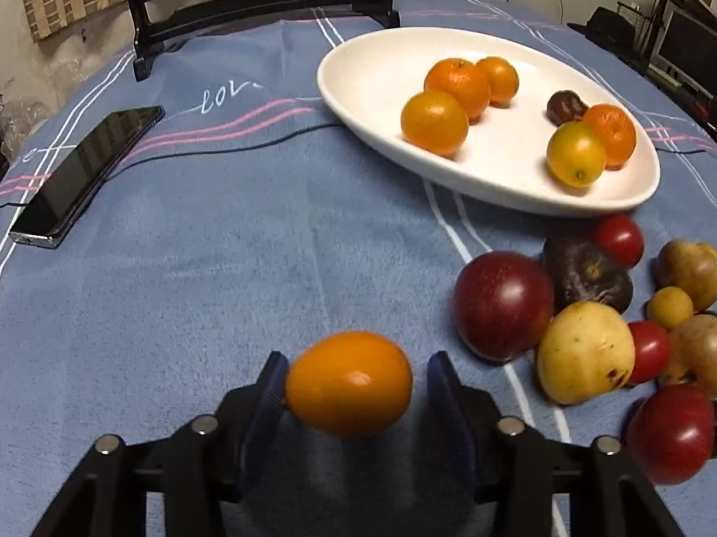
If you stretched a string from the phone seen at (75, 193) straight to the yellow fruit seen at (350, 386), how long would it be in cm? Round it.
23 cm
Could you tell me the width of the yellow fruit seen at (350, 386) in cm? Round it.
4 cm
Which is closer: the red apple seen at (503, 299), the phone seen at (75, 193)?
the red apple
